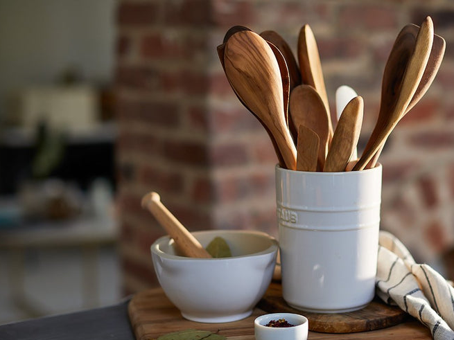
the wooden spatula at pixel 311,118 z-depth - 1.22 m.
the olive wood spoon at pixel 399,84 distance from viewpoint - 1.22 m.
lens-to-wooden pestle at pixel 174,227 distance - 1.25 m.
the surface at 324,330 z-depth - 1.21 m.
